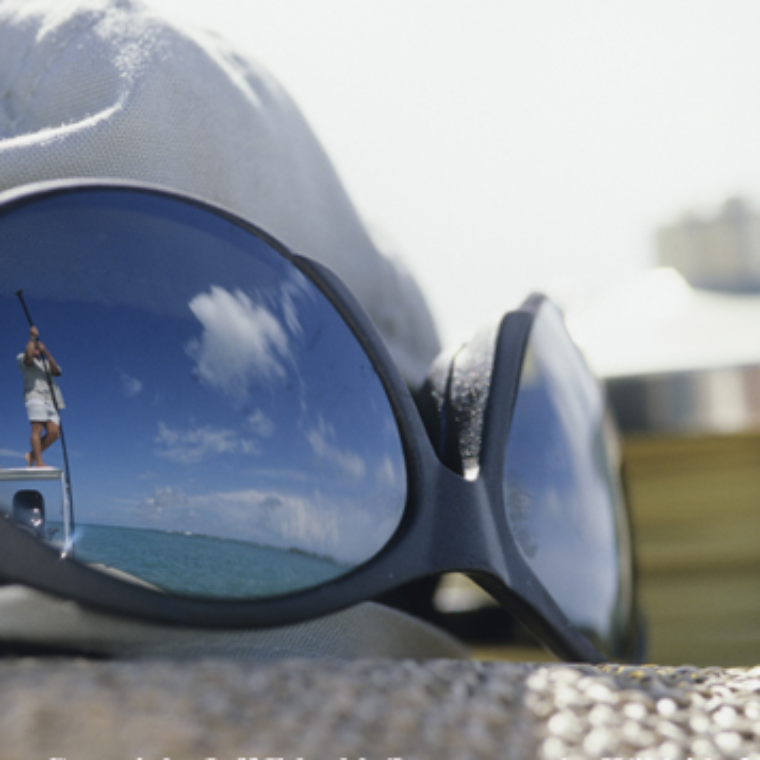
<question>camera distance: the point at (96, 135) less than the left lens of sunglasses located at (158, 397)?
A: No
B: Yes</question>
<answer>A</answer>
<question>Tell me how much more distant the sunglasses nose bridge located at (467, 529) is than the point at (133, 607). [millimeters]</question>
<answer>23 millimetres</answer>
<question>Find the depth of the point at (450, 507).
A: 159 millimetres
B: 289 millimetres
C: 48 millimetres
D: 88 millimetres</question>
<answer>A</answer>
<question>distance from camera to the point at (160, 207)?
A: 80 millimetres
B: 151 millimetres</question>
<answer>B</answer>
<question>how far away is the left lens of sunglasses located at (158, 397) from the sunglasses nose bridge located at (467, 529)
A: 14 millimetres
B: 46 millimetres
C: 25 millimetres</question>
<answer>B</answer>
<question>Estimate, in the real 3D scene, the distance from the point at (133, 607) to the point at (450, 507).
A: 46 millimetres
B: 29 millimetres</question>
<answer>A</answer>
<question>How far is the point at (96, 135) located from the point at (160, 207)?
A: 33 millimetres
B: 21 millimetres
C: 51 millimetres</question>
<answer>B</answer>
